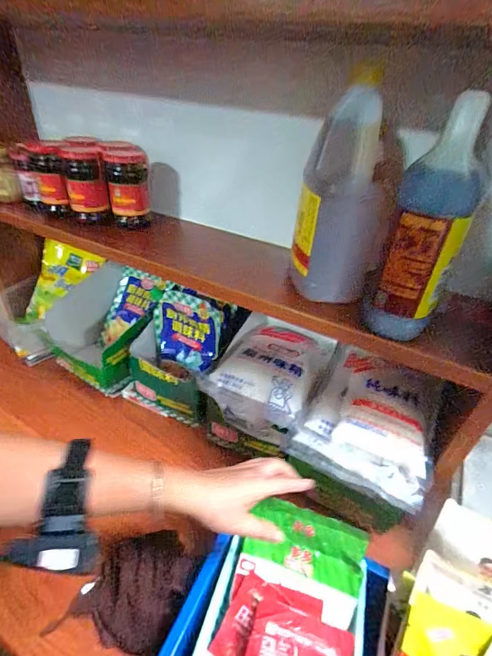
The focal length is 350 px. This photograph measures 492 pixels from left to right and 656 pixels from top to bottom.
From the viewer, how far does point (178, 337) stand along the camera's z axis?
24.47 inches

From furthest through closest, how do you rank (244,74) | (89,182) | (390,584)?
1. (89,182)
2. (244,74)
3. (390,584)

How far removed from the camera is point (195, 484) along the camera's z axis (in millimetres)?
342

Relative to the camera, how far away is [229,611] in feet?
1.247

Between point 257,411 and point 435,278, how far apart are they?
28.6cm

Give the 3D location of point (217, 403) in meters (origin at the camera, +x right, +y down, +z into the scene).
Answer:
(-0.043, 0.112, 0.520)

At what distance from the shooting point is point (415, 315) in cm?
36.1

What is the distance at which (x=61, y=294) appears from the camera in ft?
2.432

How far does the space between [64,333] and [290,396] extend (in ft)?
1.739

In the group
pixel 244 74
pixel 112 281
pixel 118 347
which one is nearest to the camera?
pixel 244 74

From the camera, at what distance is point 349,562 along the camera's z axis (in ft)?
1.283

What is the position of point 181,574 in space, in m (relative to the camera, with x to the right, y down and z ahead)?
(-0.073, 0.283, 0.405)

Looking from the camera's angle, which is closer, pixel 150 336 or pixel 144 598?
pixel 144 598

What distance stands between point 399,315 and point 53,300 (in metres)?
0.679

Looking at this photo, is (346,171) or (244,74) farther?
(244,74)

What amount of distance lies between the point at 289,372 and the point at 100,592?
0.353m

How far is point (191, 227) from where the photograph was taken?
612 millimetres

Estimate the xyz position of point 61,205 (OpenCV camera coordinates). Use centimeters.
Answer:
(-29.7, -19.8, 56.9)

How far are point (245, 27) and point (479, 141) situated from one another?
0.887 ft

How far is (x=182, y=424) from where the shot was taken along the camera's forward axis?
613 millimetres

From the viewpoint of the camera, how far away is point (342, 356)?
53.5 cm

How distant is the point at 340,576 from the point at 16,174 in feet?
2.454

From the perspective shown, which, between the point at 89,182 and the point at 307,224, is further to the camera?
the point at 89,182
